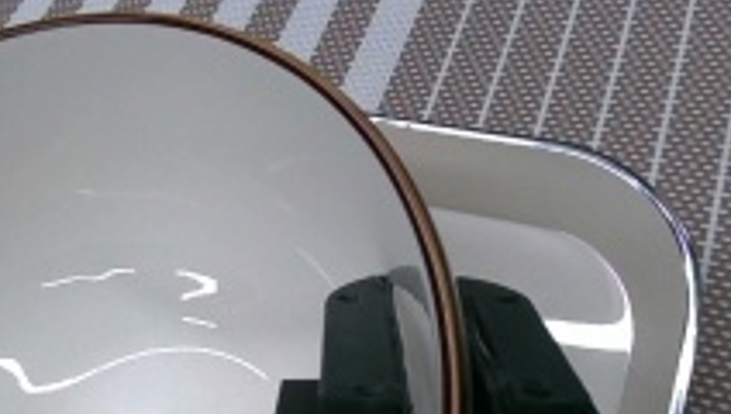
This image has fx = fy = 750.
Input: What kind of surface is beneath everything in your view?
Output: A woven, striped brown-and-white mat or cloth
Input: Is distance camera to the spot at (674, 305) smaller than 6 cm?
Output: Nope
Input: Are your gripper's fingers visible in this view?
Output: Yes, near the bottom
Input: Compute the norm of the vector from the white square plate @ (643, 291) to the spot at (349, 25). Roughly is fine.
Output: Estimated: 10 cm.
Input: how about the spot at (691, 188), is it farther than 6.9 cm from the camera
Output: Yep
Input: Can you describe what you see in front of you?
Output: A shiny, pale round dish with a brown rim fills the left side, with the dark fingers of my gripper at its edge. Behind it is a white dish or tray with a rounded corner and a shiny edge. Both are seen against a woven, striped brown-and-white surface.
